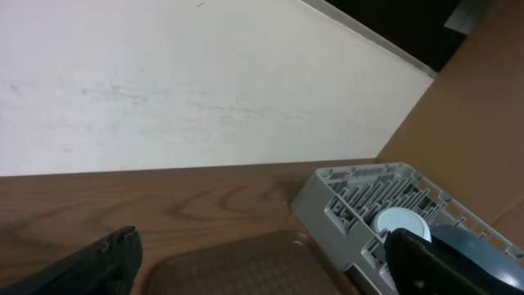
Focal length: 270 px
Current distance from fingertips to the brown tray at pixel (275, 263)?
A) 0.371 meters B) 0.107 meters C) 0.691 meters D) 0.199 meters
A
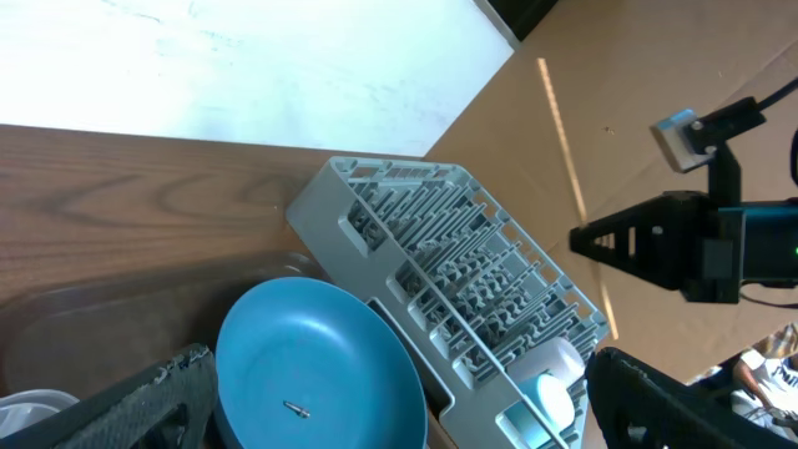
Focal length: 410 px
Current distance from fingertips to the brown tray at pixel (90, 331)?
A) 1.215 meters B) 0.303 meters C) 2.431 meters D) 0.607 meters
B
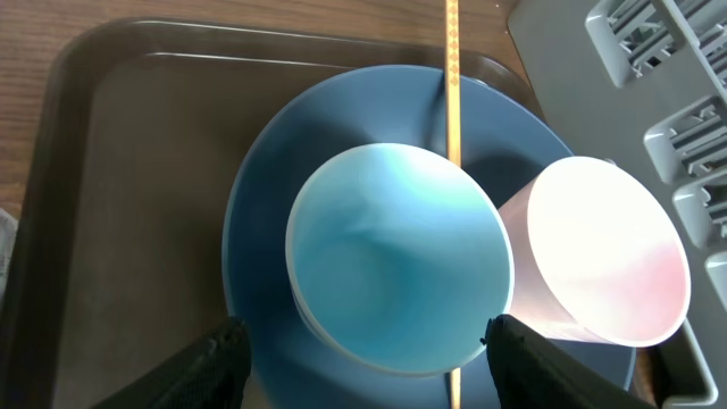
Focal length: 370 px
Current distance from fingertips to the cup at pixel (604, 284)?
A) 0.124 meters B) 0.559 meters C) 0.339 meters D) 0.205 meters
A
